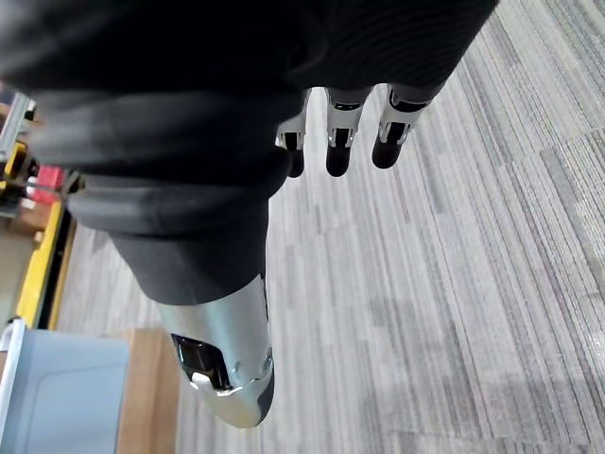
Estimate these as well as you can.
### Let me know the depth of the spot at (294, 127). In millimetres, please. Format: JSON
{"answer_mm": 135}

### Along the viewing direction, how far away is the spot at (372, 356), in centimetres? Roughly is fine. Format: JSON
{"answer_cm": 65}

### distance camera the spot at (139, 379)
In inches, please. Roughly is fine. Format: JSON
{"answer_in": 40}

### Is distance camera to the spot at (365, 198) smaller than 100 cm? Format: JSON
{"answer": true}

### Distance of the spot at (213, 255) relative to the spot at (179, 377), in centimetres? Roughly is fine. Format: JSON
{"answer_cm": 127}

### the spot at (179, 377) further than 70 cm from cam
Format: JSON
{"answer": true}

